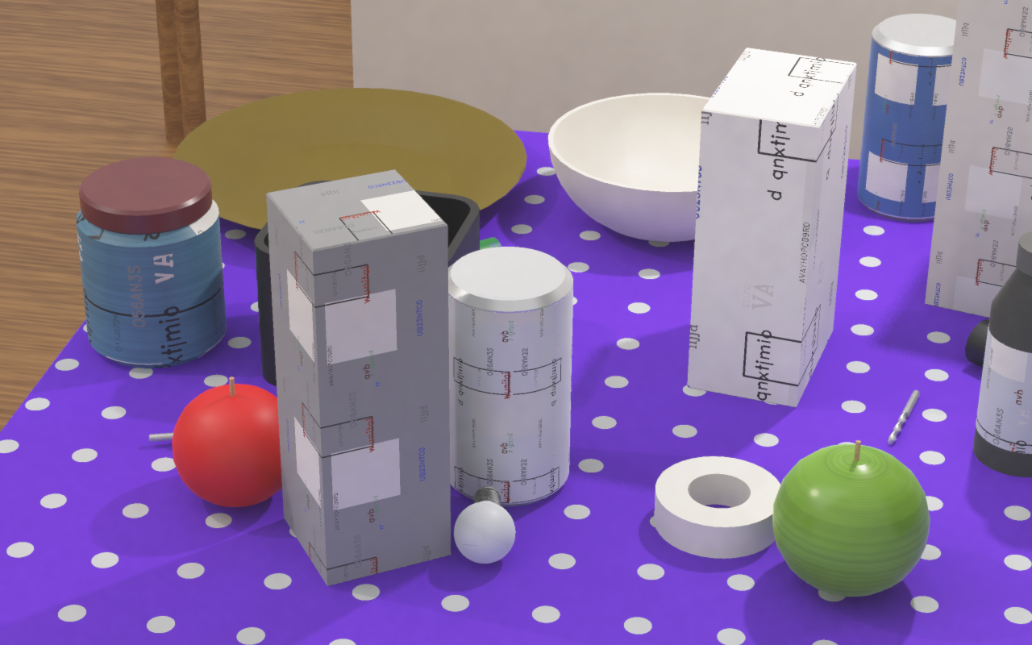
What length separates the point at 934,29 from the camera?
1393 mm

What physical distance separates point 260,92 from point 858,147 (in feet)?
4.836

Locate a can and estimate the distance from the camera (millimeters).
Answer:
[905,115], 1387 millimeters

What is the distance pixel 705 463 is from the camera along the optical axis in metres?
1.135

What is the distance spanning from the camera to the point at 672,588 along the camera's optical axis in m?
1.071

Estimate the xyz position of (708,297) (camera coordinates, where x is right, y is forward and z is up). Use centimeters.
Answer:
(10.6, 120.7, 1.4)

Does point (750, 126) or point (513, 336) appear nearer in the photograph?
point (513, 336)

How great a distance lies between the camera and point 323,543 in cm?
106.0

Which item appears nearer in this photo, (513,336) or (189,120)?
(513,336)

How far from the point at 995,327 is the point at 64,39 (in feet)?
7.991

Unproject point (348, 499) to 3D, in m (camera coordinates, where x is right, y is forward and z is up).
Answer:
(-0.081, 1.051, -0.085)

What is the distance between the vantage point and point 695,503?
110.3cm

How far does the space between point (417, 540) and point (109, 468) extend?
0.189 metres

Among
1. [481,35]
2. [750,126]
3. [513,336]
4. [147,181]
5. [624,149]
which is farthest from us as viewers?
[481,35]

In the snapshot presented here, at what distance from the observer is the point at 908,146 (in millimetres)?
1396

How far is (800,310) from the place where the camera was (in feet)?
3.906

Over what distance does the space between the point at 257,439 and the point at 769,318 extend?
29.4 cm

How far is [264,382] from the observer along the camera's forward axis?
124.1 centimetres
